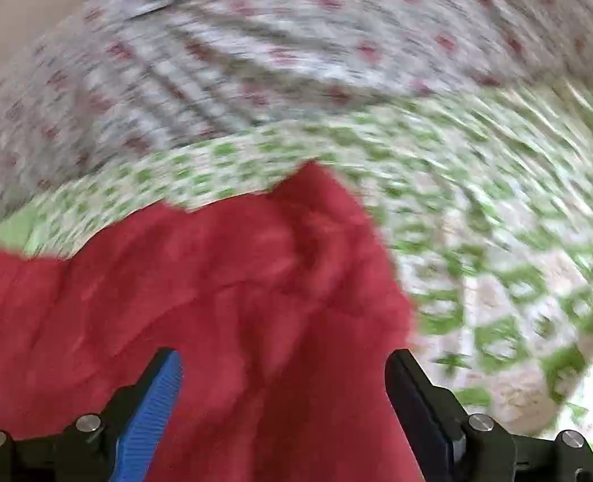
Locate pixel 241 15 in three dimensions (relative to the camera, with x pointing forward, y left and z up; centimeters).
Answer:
(48.7, 8.6, 37.4)

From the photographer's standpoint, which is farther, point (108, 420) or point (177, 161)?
point (177, 161)

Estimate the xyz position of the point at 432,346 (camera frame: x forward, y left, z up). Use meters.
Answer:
(0.232, -0.099, -0.075)

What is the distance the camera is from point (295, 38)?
0.507m

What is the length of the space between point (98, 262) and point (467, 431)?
0.979ft

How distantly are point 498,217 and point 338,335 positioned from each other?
0.235m

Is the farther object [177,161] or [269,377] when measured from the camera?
[177,161]

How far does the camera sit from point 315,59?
1.706 feet

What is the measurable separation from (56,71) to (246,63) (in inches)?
14.05

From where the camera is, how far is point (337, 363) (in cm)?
16.8

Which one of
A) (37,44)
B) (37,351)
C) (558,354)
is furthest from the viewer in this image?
(37,44)

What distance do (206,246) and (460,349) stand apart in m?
0.197

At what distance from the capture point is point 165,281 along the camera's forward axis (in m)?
0.230

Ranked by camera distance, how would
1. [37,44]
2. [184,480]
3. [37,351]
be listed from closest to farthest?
[184,480] → [37,351] → [37,44]

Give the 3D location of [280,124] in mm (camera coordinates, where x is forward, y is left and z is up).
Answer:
(559, 25, 194)

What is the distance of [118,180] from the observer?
1.905ft

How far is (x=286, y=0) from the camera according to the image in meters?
0.484

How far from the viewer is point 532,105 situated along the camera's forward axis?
0.446m

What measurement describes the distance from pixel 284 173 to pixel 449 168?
23.3 cm

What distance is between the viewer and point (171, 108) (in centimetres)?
54.3

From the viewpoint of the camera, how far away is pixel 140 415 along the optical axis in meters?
0.073

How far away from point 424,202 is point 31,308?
421 millimetres

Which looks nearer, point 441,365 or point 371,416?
point 371,416
